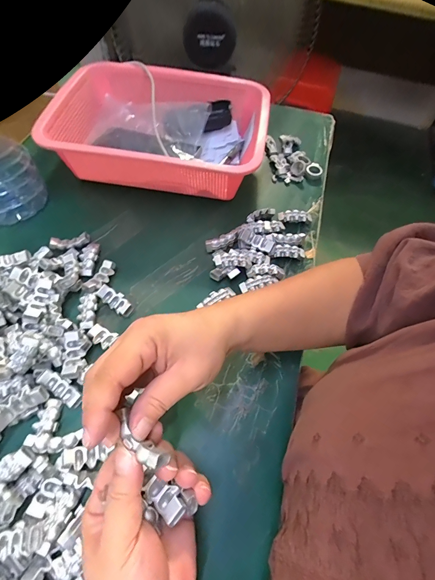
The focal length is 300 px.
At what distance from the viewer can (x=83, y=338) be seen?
1.053ft

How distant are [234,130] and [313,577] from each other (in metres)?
0.530

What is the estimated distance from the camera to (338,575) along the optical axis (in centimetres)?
15.7

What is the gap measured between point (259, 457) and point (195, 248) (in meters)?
0.257

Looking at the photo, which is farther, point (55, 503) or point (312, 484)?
point (55, 503)

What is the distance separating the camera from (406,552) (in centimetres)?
14.4

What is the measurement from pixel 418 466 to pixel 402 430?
0.060ft

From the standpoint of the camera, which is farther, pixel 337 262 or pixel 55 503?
pixel 337 262

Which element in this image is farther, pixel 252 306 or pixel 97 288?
pixel 97 288

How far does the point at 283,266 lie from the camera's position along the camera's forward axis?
1.301 ft

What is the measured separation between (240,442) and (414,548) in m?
0.167

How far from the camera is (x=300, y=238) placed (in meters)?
0.405

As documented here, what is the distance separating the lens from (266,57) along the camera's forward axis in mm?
611

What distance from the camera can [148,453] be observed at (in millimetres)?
188

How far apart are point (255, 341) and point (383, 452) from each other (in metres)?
0.122

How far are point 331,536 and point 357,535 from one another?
0.049 ft

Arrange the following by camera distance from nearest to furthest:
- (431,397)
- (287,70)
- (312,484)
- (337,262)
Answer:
(431,397) < (312,484) < (337,262) < (287,70)

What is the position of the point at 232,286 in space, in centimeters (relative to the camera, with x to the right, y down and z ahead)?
(1.9, -0.4, 37.4)

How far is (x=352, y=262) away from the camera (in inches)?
12.01

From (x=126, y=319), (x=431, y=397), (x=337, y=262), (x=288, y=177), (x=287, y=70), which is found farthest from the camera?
(x=287, y=70)

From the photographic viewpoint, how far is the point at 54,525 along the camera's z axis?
0.235m

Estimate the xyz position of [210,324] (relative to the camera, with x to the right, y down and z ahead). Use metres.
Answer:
(-0.006, 0.026, 0.229)

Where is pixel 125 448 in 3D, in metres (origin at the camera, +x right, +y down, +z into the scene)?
(-0.058, 0.100, 0.190)
